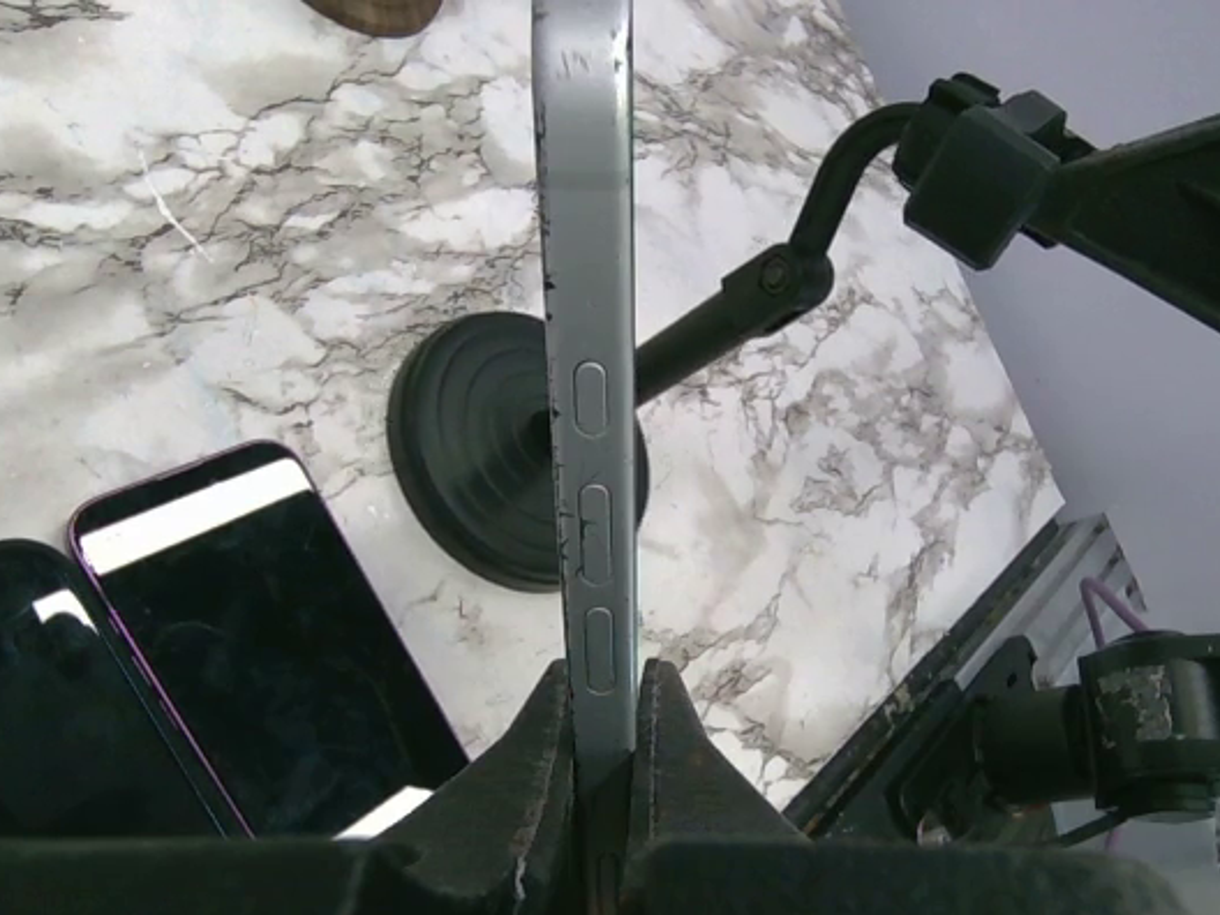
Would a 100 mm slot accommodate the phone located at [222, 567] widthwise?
Yes.
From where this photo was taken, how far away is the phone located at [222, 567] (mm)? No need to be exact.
265 mm.
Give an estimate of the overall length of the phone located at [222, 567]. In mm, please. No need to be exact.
116 mm.
